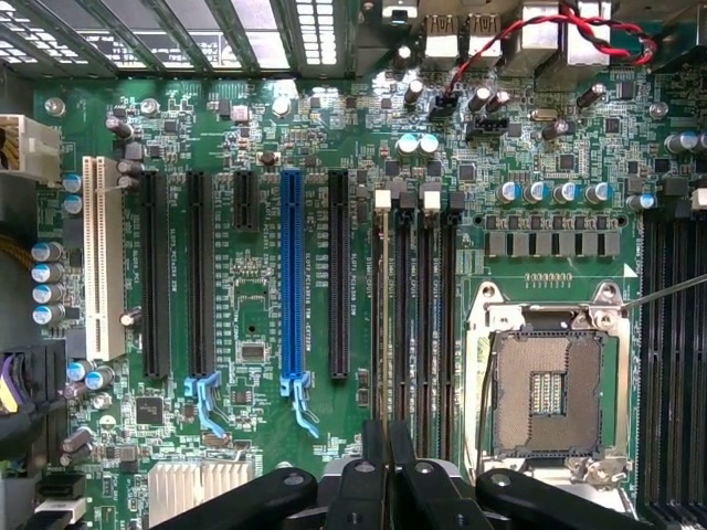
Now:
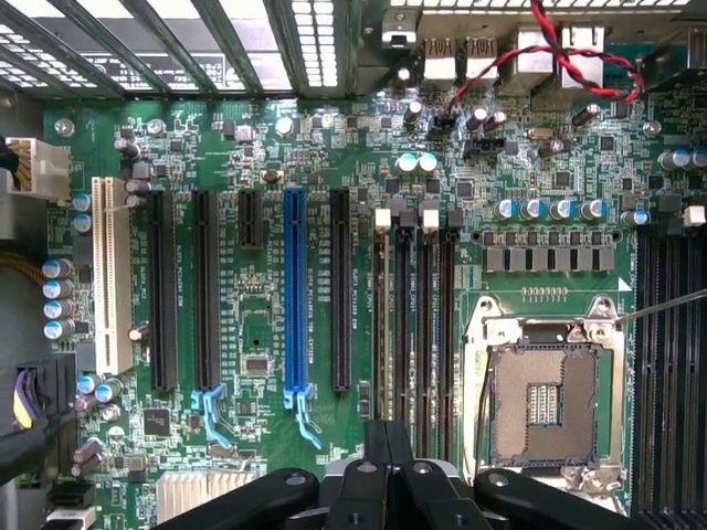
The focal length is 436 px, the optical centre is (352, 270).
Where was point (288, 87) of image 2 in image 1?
[286, 66]
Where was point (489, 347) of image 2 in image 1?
[492, 334]
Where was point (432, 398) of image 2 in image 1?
[433, 386]
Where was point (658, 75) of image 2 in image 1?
[666, 55]
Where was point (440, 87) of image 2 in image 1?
[441, 67]
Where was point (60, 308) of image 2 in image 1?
[49, 292]
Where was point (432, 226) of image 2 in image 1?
[433, 208]
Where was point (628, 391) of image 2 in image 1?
[633, 380]
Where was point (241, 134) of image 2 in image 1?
[237, 114]
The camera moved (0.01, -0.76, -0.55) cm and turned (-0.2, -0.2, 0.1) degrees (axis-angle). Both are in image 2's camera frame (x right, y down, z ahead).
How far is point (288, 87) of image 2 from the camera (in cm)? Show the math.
In image 1: (286, 66)
Lens distortion: small
With the camera's turn undone = (286, 66) rotated by (0.2, 0.2, -0.1) degrees = (287, 64)
Disparity in y = 64 - 87 = -23 px
Pixels from centre = 64 - 270 = -206 px
Depth = (focal length * move down - pixels from centre * move ahead) / disparity = (436 * (-0.76) - (-206) * (-0.55)) / (-23) = (-331.36 - 113.3) / (-23) = -444.66 / (-23) = 19.3 cm
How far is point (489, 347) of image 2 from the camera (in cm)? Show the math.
In image 1: (492, 334)
Lens distortion: small
With the camera's turn undone = (492, 334) rotated by (0.2, 0.2, -0.1) degrees = (494, 332)
Disparity in y = 332 - 347 = -15 px
Pixels from centre = 332 - 270 = 62 px
Depth = (focal length * move down - pixels from centre * move ahead) / disparity = (436 * (-0.76) - 62 * (-0.55)) / (-15) = (-331.36 - (-34.1)) / (-15) = -297.26 / (-15) = 19.8 cm
